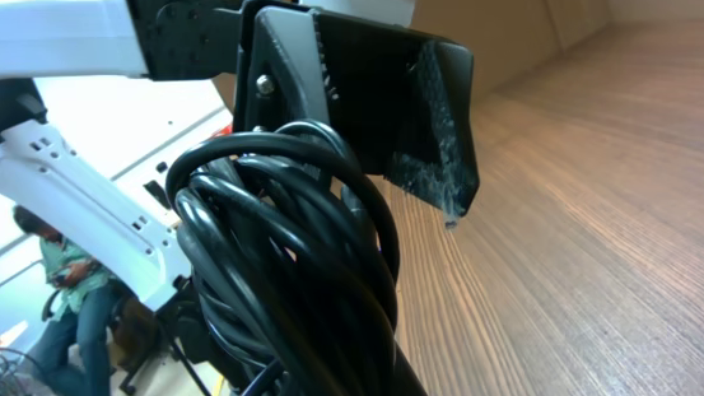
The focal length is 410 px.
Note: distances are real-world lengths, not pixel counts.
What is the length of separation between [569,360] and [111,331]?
264.2 centimetres

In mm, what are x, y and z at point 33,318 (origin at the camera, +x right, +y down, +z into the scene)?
(-2121, 807, 2737)

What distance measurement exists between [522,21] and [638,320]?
69.4 cm

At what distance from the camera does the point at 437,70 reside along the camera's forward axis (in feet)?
0.514

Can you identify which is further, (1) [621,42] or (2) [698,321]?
(1) [621,42]

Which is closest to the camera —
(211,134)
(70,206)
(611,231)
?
(70,206)

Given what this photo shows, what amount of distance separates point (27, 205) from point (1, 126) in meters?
0.067

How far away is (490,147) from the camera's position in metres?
0.669

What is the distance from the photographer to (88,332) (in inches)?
82.17

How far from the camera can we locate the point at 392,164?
0.633 ft

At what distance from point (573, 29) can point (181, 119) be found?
226.2 centimetres

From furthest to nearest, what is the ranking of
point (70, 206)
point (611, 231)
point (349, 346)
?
point (611, 231), point (70, 206), point (349, 346)

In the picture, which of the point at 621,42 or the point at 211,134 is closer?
the point at 621,42

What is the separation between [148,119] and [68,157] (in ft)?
7.849

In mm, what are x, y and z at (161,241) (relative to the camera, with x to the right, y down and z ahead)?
(-180, 41, 391)

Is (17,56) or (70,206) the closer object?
(17,56)

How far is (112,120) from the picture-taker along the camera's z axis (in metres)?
2.476

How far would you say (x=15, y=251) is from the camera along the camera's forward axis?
2615mm

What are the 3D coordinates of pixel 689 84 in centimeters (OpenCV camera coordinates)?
(42.8, -14.4, 51.5)

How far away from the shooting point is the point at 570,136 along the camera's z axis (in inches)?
22.20

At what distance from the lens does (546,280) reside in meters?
0.381

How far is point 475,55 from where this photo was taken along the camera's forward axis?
2.781 ft

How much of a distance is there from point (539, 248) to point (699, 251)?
0.131 m
